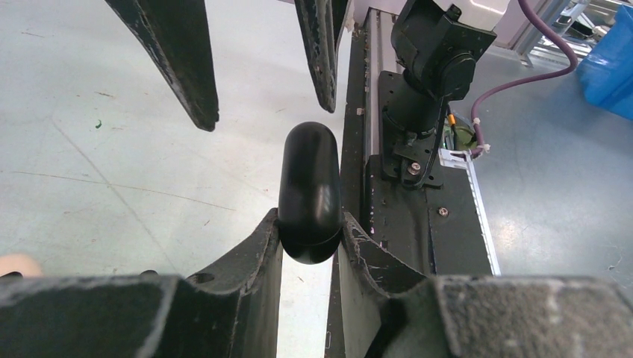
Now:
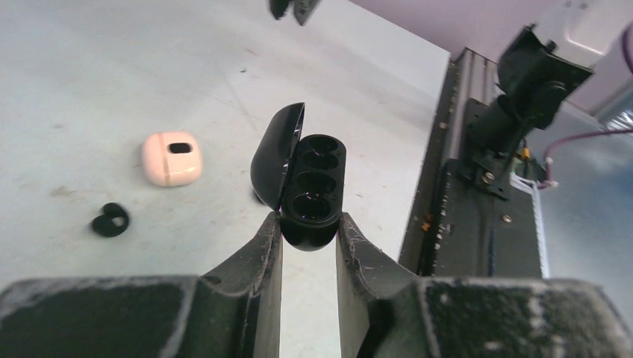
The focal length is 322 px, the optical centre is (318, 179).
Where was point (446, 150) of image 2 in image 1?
[366, 144]
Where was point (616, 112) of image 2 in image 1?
[533, 41]
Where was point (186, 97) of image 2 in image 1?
[22, 189]
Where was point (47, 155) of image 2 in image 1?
out of view
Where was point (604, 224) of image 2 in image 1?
[543, 175]
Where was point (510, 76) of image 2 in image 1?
[412, 51]
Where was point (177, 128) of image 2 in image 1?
[12, 241]
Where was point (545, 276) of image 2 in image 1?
[493, 266]
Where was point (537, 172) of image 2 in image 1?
[467, 137]
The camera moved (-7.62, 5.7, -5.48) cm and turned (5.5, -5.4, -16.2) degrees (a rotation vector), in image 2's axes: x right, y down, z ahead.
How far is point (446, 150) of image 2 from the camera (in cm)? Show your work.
In image 1: (366, 144)
Lens distortion: small
Without the rotation = (366, 144) rotated by (-5.5, 5.4, 16.2) degrees = (401, 194)
Shift in x = 401 - 446 = -45 px
Pixels from centre = 401 - 318 = 83 px
Depth = (focal length * move right - pixels from centre * move ahead) / shift = (322 * (-7.62) - 83 * (-5.48)) / (-45) = (-2453.64 - (-454.84)) / (-45) = -1998.8 / (-45) = 44.4 cm
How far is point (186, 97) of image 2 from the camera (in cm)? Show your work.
In image 1: (22, 189)
Lens distortion: small
Without the rotation = (22, 189) rotated by (-5.5, 5.4, 16.2) degrees = (78, 145)
Shift in x = 78 - 186 = -108 px
Pixels from centre = 78 - 318 = -240 px
Depth = (focal length * move right - pixels from centre * move ahead) / shift = (322 * (-7.62) - (-240) * (-5.48)) / (-108) = (-2453.64 - 1315.2) / (-108) = -3768.84 / (-108) = 34.9 cm
